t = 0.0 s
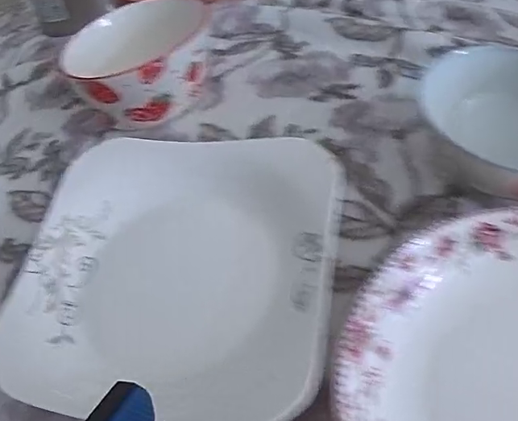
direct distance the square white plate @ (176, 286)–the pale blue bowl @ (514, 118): 221 millimeters
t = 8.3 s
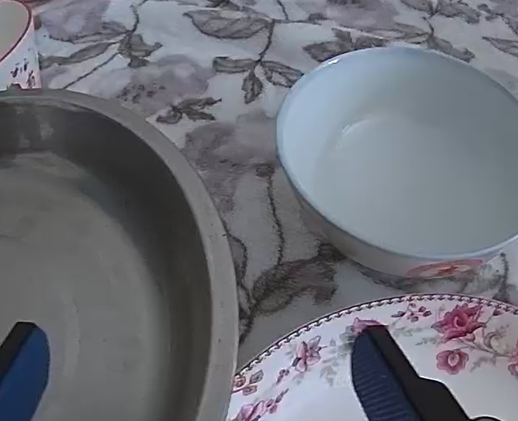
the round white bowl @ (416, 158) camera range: 225 millimeters
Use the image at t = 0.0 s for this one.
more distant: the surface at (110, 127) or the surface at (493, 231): the surface at (110, 127)
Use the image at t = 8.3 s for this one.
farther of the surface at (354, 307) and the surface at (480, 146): the surface at (480, 146)
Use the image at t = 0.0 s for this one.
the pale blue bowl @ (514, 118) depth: 272 millimeters
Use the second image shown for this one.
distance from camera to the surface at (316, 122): 212 millimeters
